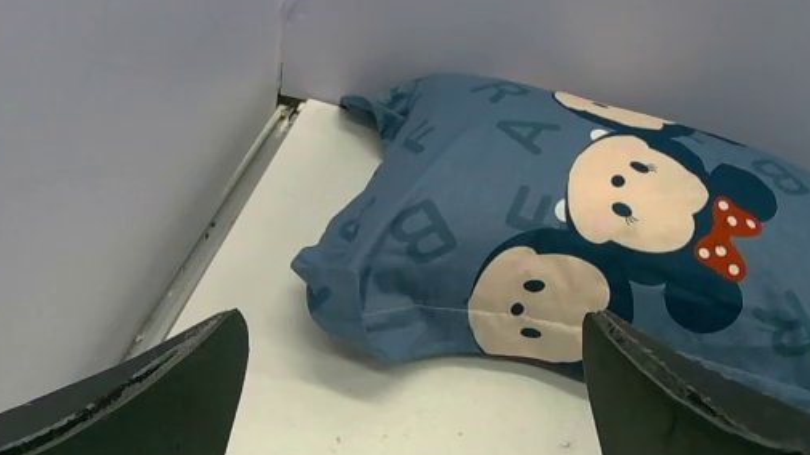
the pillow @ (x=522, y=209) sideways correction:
7.8 centimetres to the right
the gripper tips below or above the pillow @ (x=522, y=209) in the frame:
below
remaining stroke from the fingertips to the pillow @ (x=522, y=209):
30.8 centimetres
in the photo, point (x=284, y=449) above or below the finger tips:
below
